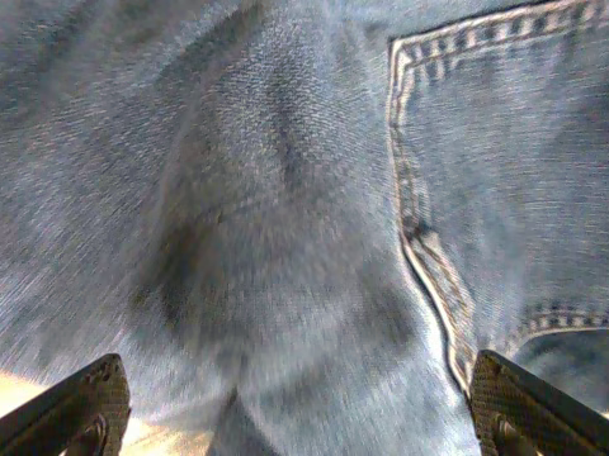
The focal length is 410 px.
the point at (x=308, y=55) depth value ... 4.7 inches
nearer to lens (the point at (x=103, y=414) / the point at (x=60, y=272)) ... The point at (x=103, y=414)
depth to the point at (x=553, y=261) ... 7.2 inches
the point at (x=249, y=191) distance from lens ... 5.0 inches
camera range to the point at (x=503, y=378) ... 3.2 inches
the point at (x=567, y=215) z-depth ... 6.8 inches
